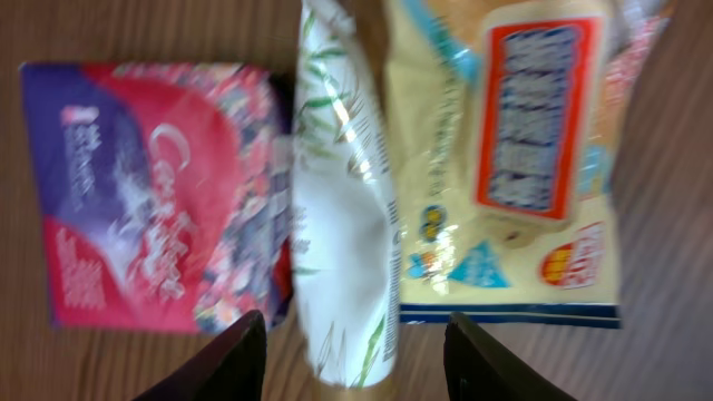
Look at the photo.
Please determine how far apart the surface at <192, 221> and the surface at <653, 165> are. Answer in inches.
9.6 in.
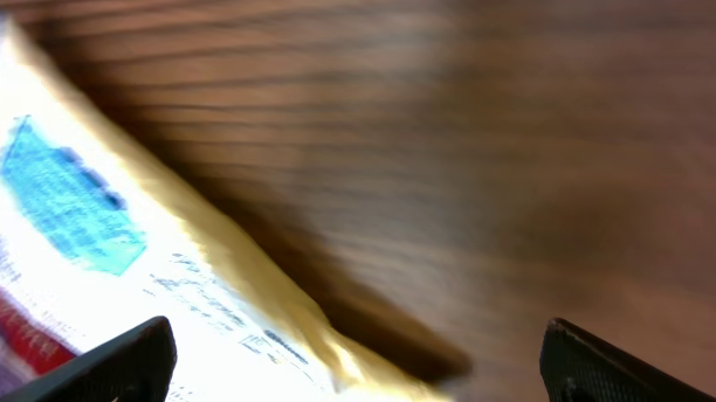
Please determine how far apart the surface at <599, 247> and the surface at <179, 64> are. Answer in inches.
6.2 in.
